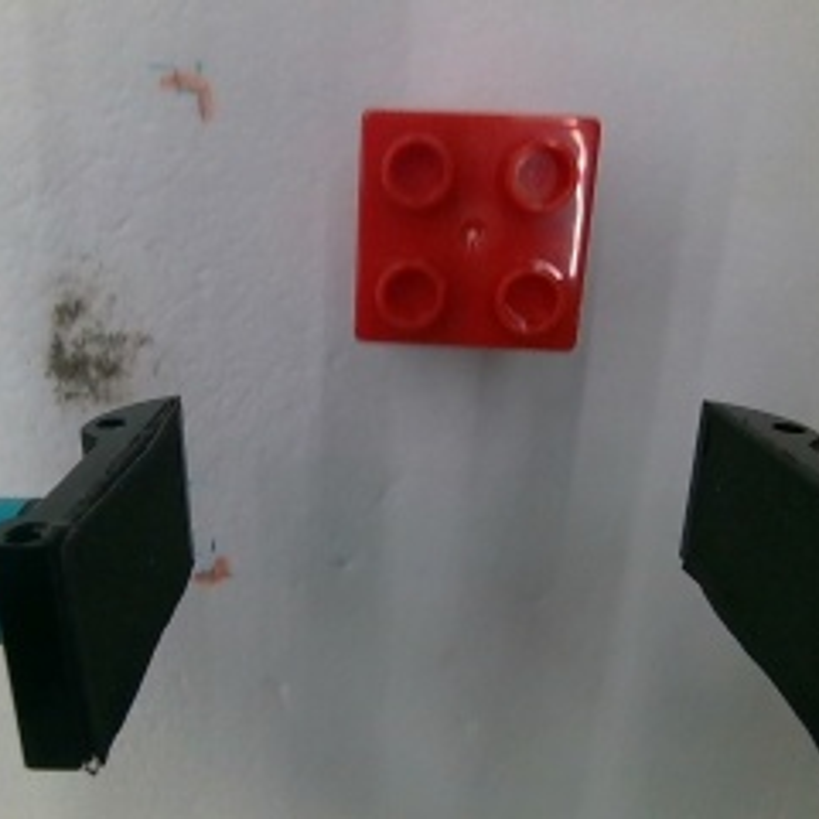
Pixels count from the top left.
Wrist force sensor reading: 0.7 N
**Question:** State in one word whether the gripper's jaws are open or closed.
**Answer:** Open

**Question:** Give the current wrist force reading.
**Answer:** 0.7 N

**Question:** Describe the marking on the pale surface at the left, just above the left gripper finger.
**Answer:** A dark, speckled smudge

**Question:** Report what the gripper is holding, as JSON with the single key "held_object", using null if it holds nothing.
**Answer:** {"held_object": null}

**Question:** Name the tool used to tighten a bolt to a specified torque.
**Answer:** A torque wrench

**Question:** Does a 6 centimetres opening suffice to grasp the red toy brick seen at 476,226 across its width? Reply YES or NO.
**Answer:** YES

